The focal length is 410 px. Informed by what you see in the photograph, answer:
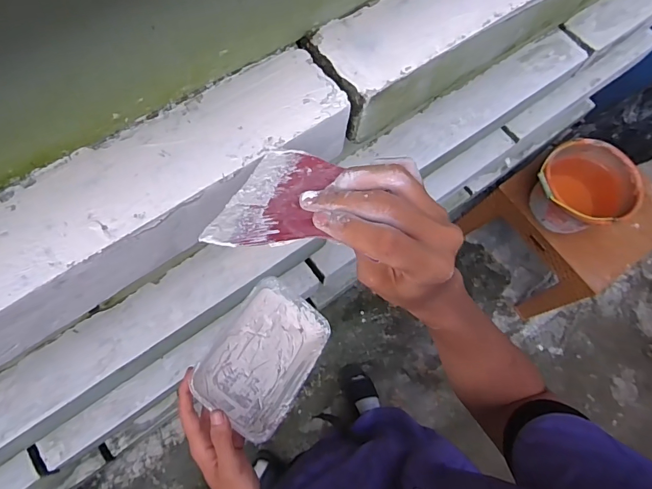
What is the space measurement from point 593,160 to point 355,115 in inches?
47.06

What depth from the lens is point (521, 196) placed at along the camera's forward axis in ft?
4.562

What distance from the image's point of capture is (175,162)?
318 millimetres

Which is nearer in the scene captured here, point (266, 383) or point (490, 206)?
point (266, 383)

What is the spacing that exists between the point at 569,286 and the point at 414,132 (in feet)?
3.332

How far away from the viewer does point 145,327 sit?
53.9 centimetres

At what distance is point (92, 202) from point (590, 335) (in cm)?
188.4

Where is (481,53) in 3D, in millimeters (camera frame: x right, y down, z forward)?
(163, -202, 433)

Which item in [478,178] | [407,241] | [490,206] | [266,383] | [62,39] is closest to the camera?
[407,241]

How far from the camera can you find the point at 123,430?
95.1cm

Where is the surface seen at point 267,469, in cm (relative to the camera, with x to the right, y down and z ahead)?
(-19.8, 75.8, 136.6)

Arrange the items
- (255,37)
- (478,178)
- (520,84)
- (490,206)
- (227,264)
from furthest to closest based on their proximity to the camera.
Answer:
(490,206) → (478,178) → (520,84) → (227,264) → (255,37)

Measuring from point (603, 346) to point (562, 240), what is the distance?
640 millimetres

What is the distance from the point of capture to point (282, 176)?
29.2 cm

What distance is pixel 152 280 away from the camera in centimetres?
56.3

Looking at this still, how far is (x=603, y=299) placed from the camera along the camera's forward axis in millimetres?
1705

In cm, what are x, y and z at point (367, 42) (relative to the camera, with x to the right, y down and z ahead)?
(3.8, -18.6, 37.6)

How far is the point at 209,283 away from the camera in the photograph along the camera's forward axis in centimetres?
56.6

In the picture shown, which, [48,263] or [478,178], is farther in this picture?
[478,178]

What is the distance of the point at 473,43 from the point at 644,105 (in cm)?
117.2

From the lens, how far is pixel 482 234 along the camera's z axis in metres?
1.834

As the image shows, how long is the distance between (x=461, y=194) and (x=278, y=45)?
1.044 metres
